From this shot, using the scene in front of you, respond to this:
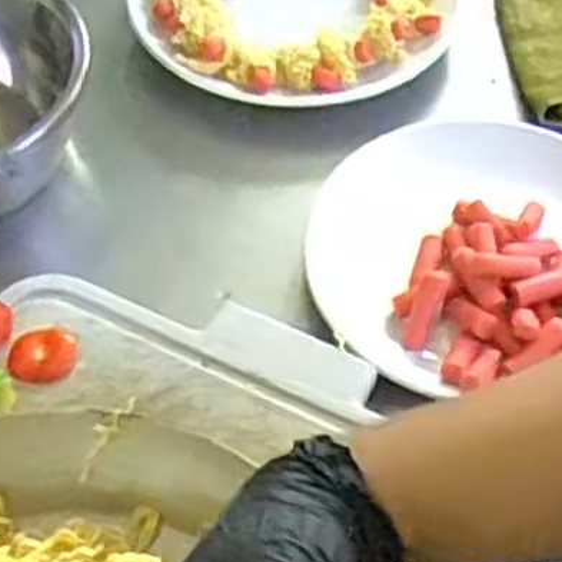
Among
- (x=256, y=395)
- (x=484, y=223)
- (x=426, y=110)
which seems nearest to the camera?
(x=256, y=395)

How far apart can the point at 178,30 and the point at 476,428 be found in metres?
0.50

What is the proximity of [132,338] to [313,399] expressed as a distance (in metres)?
0.12

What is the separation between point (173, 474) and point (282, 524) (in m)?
0.19

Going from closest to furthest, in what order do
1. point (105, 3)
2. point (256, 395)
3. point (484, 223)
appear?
point (256, 395) < point (484, 223) < point (105, 3)

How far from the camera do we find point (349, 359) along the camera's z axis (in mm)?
623

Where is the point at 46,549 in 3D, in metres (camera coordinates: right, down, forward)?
(-0.111, 0.128, 0.506)

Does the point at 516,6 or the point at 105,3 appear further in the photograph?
the point at 105,3

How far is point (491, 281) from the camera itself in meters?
0.64

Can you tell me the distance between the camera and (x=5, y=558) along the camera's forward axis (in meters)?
0.50

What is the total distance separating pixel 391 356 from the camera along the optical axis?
63.1 centimetres

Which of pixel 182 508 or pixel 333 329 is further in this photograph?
pixel 333 329

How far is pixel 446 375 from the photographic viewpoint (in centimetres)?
61.3

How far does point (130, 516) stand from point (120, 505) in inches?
0.41

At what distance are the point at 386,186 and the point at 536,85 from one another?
0.513ft

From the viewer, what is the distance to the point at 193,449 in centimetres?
52.2

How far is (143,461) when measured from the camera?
531mm

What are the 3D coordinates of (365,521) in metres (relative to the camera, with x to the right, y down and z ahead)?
(0.030, 0.086, 0.368)

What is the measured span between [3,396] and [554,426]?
328mm

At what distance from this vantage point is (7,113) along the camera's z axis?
81.9 cm

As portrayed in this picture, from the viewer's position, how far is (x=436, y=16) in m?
0.83

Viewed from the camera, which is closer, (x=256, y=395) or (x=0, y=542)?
(x=0, y=542)

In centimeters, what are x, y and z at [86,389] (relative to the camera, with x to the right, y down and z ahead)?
(-11.0, 6.2, 60.5)
